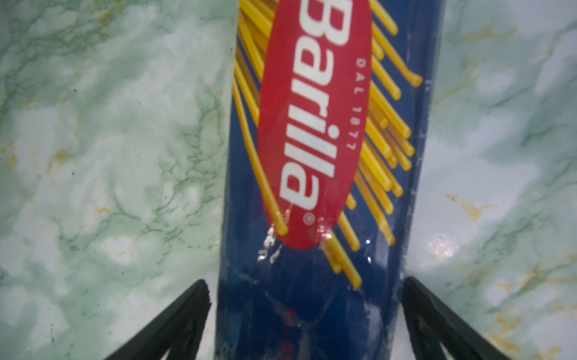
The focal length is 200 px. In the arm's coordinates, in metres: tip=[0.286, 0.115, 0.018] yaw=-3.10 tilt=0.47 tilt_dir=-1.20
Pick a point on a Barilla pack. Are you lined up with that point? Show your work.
Barilla pack: pixel (335, 61)
Spot straight below the gripper: (302, 281)
Gap right in the picture ≈ 0.015 m
Gap up in the picture ≈ 0.085 m
Picture right, in the arm's axes = (cos(yaw), sin(yaw)) = (cos(-3.10), sin(-3.10)) = (-0.999, -0.042)
Picture up, in the arm's axes = (-sin(yaw), cos(yaw)) = (0.042, -0.999)
Move = gap right × picture right + gap up × picture up = 0.015 × (-0.999, -0.042) + 0.085 × (0.042, -0.999) = (-0.011, -0.086) m
New position = tip + move = (0.286, 0.115) + (-0.011, -0.086) = (0.275, 0.029) m
Length of the move = √((-0.011)² + (-0.086)²) = 0.087 m
Lined up (within 0.02 m)? 0.087 ≥ 0.02, so no
